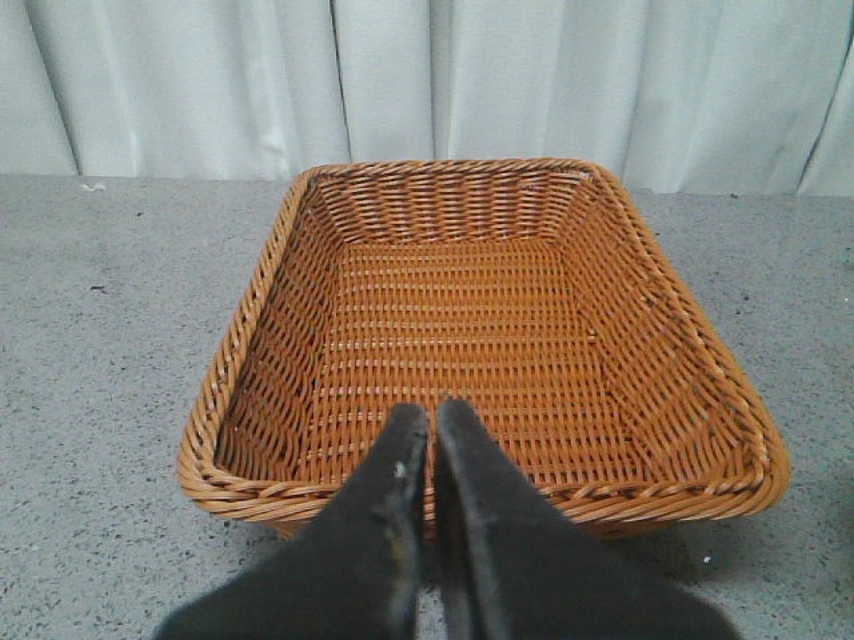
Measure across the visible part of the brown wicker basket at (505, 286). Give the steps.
True span ≈ 24.2 cm
Edges: (220, 347), (725, 347)
Span in the image = 725 - 220 = 505 px
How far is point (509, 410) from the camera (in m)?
0.357
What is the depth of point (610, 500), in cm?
24.0
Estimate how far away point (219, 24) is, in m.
0.585
